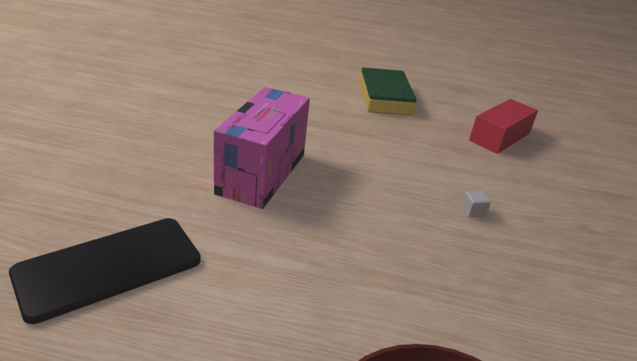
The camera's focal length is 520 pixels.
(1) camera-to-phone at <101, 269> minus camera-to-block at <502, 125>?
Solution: -25 centimeters
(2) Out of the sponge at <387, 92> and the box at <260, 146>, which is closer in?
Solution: the box
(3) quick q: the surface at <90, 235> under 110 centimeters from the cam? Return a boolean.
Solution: true
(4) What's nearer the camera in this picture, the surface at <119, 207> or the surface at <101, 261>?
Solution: the surface at <101, 261>
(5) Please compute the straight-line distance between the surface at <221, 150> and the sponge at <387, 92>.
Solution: 33 centimeters
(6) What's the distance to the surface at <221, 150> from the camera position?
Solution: 53 centimeters
